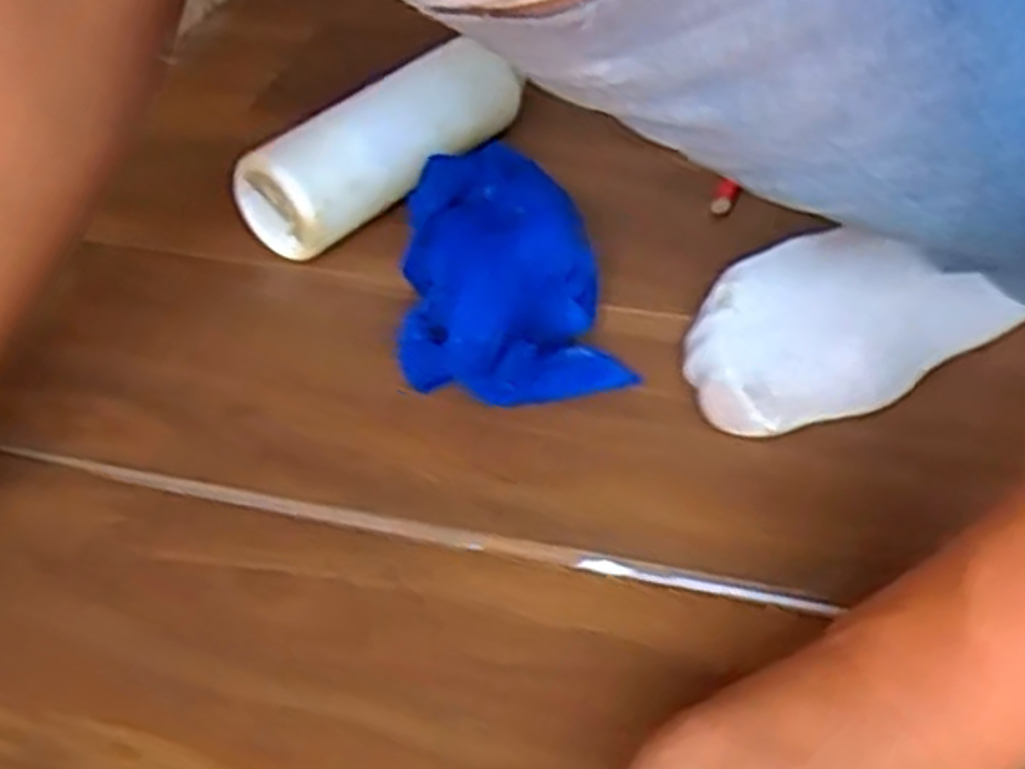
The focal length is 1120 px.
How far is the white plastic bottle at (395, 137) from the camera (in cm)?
64.1
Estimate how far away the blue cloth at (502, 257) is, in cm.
53.8
